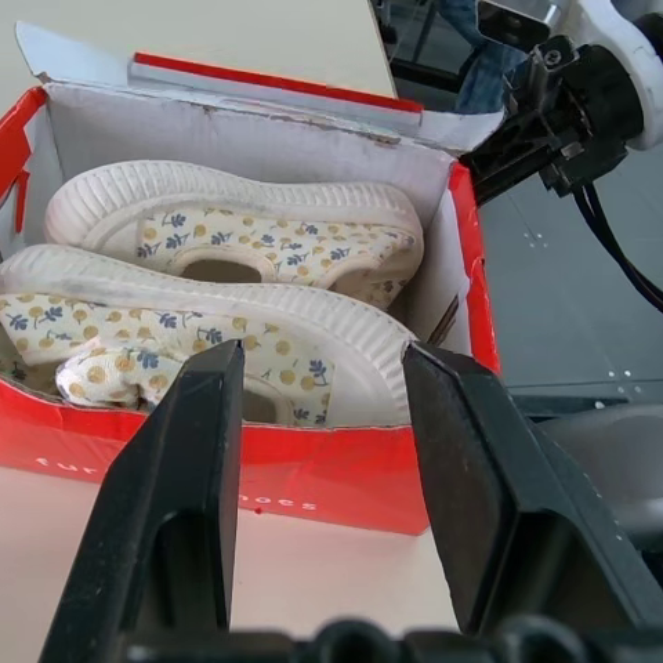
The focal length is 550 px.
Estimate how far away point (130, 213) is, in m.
0.210
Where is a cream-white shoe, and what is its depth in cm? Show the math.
Position in the image: (169, 217)
Opposite edges: (55, 195), (422, 252)
Size in the image = sqrt((422 - 55)**2 + (252 - 195)**2) = 371 px
Real size ~ 15.0 cm
Depth = focal length * real size / size in the image = 550 * 15.0 / 371 = 22.2 cm
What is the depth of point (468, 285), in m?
0.197
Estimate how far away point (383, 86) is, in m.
0.470
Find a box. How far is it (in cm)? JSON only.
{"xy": [102, 109], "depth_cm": 24.6}
